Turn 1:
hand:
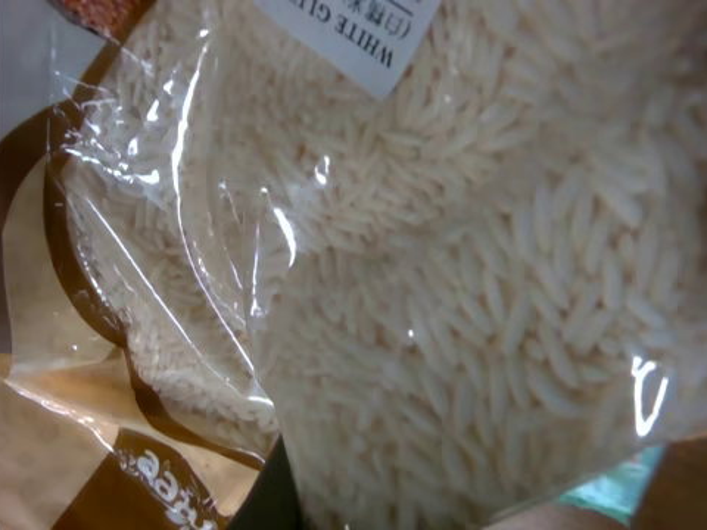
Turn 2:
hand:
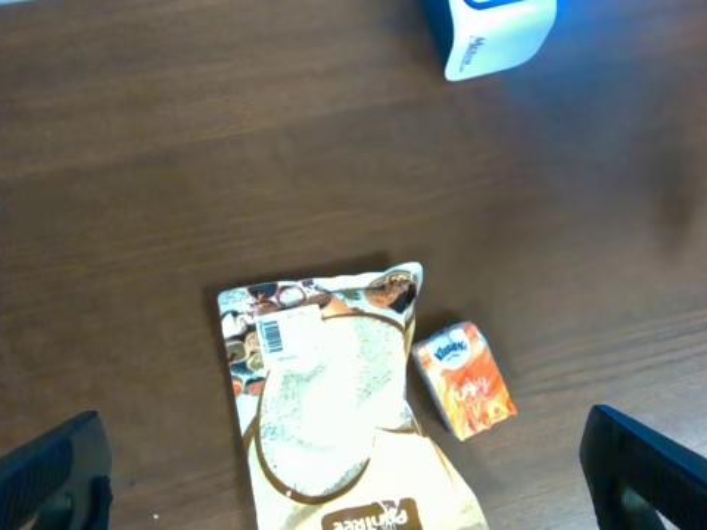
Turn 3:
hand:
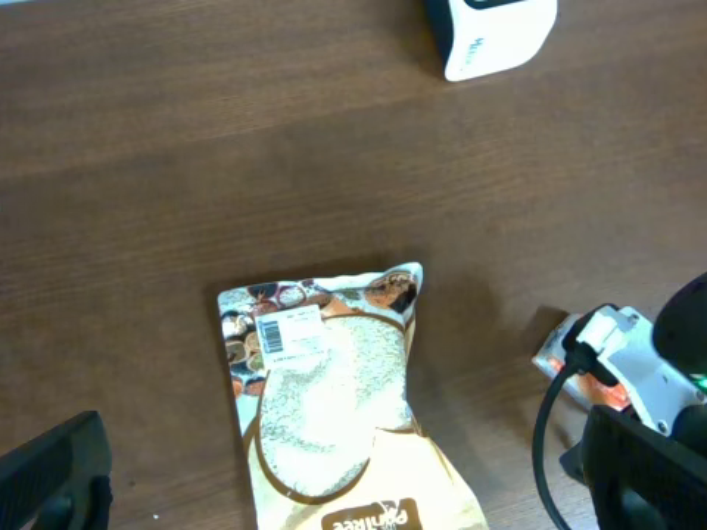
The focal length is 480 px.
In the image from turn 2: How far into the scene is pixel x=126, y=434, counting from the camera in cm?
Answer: 34.3
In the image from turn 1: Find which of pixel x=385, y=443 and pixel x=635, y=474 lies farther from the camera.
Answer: pixel x=635, y=474
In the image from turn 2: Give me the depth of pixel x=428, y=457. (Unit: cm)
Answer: 33.9
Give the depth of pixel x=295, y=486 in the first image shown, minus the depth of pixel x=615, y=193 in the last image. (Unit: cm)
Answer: -35.8
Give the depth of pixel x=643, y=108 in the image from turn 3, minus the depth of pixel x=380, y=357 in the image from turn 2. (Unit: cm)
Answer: 9.6
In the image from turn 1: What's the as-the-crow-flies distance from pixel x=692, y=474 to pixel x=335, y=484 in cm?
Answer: 37.0
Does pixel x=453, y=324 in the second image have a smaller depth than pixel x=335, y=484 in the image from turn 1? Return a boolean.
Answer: False
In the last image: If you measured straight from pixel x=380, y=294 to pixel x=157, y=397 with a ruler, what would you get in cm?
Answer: 18.2
